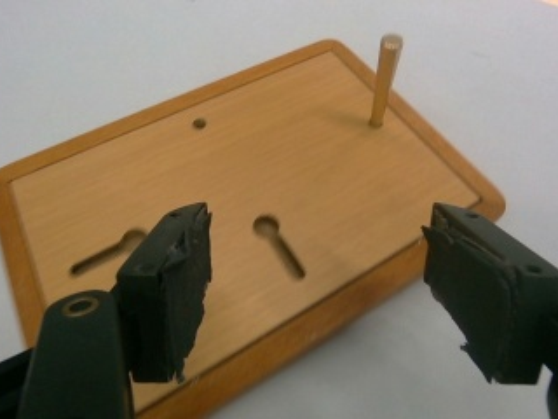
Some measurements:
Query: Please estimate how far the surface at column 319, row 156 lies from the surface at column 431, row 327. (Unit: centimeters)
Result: 8.2 cm
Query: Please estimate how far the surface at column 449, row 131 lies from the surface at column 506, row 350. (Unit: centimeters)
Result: 14.8 cm
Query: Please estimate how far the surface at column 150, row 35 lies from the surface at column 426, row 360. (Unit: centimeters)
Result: 22.6 cm
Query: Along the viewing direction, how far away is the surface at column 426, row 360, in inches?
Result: 5.4 in
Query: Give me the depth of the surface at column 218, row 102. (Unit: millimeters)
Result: 179 mm
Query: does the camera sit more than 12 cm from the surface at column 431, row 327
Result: Yes
